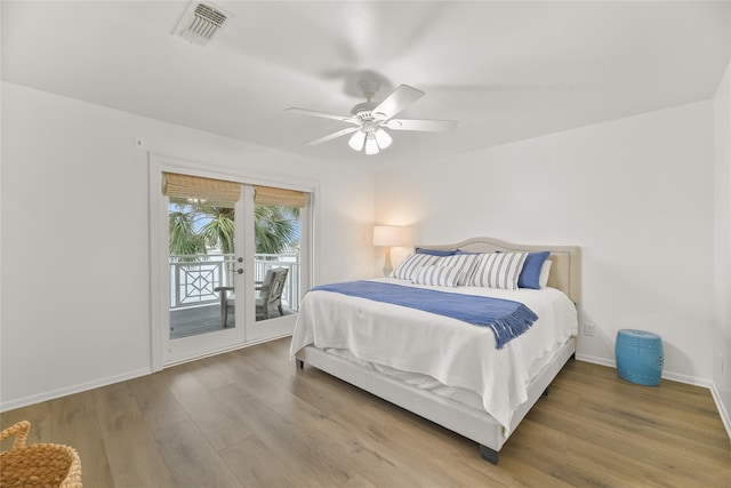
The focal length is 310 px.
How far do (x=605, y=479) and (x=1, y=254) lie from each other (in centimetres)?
400

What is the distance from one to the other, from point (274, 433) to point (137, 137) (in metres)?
2.75

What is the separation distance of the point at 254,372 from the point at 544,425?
7.74ft

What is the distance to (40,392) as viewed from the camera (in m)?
2.33

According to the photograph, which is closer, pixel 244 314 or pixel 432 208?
pixel 244 314

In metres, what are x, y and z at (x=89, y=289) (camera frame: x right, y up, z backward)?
(-2.28, -0.38, -2.55)

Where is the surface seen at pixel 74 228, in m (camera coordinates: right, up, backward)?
(-2.34, 0.13, -2.49)

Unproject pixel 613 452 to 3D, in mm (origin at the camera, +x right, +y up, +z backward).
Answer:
(1412, -1181, -1754)

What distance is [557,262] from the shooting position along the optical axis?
10.4ft

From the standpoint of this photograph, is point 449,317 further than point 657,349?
No

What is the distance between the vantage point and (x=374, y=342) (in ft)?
7.34

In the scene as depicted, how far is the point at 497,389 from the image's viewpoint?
5.36 ft

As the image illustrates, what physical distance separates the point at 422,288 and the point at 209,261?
2299mm

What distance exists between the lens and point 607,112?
2.75m

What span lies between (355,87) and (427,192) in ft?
7.76

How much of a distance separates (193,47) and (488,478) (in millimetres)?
2905

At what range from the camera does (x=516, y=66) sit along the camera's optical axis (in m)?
2.03

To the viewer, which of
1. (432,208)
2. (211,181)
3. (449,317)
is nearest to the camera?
(449,317)

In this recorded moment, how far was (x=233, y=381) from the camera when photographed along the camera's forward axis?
8.80ft

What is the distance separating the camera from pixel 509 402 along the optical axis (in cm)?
169

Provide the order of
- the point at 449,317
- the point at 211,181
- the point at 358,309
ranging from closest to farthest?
the point at 449,317 → the point at 358,309 → the point at 211,181

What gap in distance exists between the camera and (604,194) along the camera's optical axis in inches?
117
